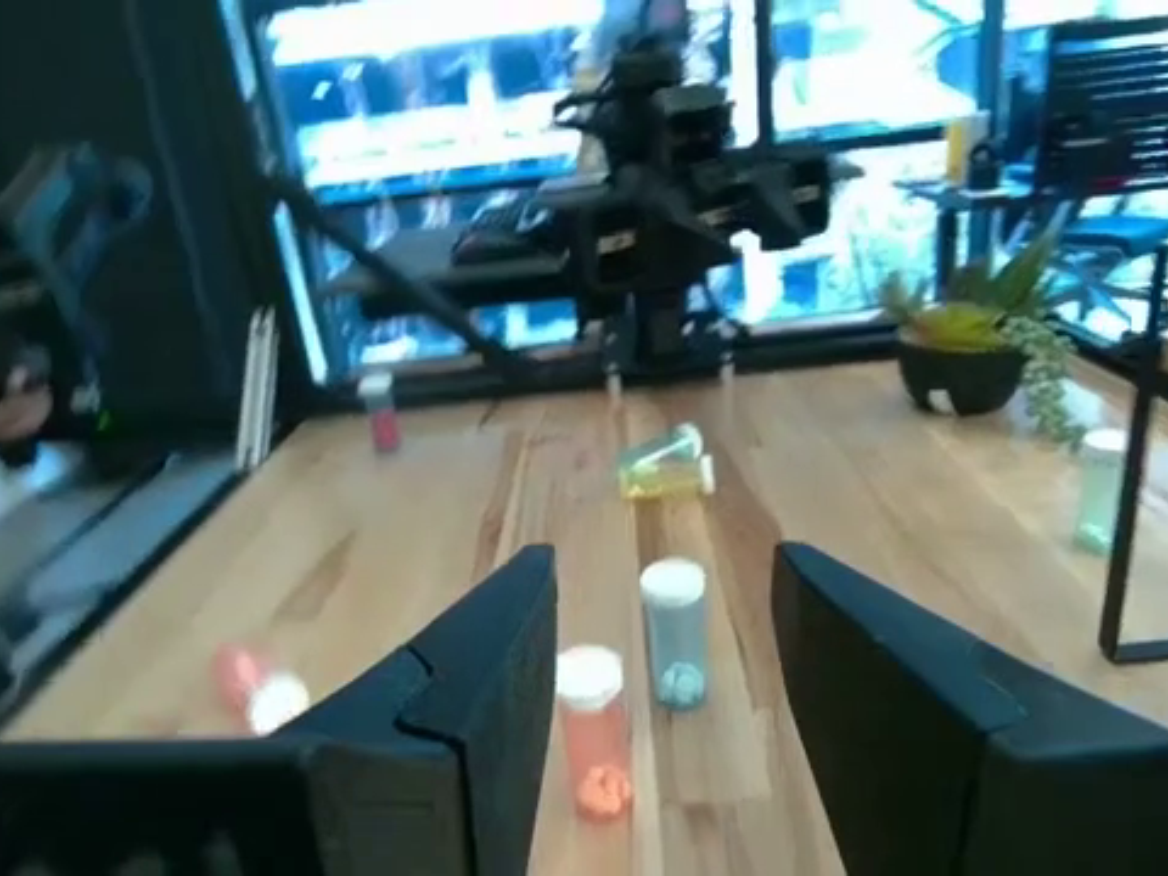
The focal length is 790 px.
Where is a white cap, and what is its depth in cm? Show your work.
Position in the image: (590, 670)
Opposite edges: (590, 646), (590, 711)
Span in the image = 711 - 646 = 65 px
True span ≈ 2.4 cm
Depth = focal length * true span / span in the image = 790 * 2.4 / 65 = 29.2 cm
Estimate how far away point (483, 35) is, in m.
2.44
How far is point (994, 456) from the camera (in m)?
0.54
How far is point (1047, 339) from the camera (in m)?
0.61
